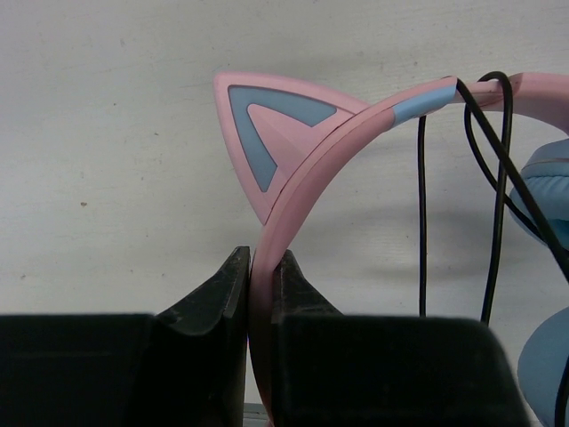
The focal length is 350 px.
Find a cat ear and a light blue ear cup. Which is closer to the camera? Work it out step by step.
Cat ear: at (276, 117), depth ≈ 11.9 cm
Light blue ear cup: at (544, 355), depth ≈ 15.1 cm
Comparison: 11.9 < 15.1
Answer: cat ear
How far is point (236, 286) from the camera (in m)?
0.100
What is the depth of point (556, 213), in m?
0.134
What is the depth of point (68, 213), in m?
0.344
